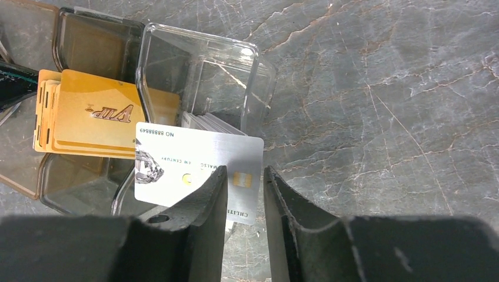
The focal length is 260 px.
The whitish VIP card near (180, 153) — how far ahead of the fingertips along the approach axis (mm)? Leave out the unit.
14

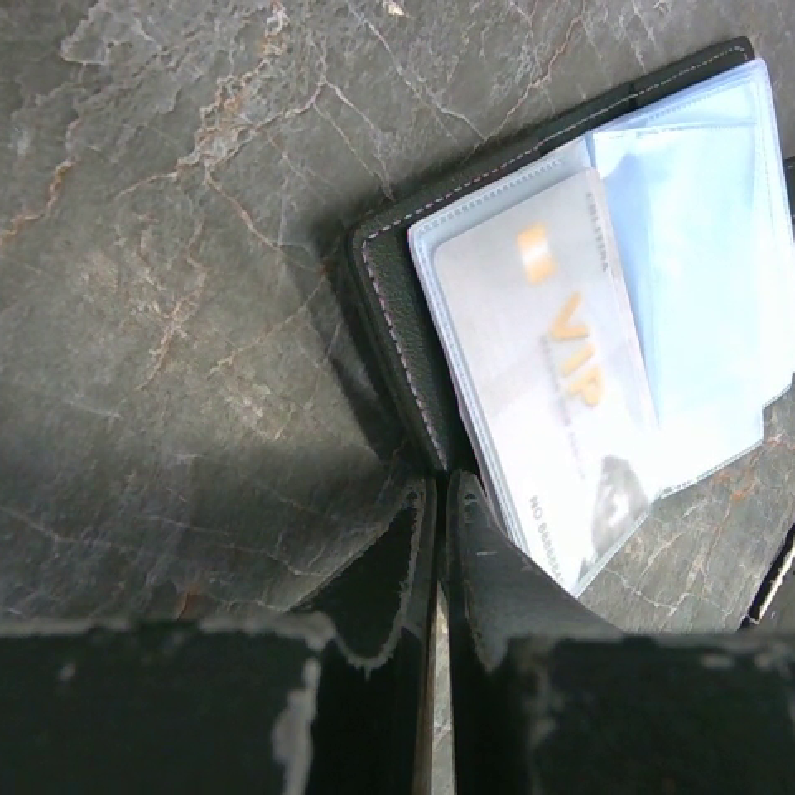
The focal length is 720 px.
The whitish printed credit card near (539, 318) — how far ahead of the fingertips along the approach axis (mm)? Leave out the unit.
34

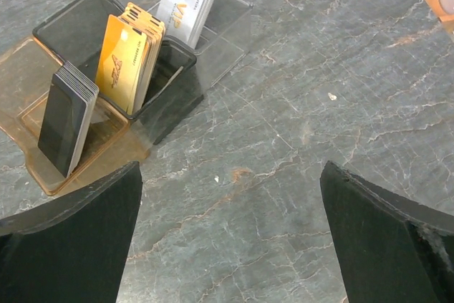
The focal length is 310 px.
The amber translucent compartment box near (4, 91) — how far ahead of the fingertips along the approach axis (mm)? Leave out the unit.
147

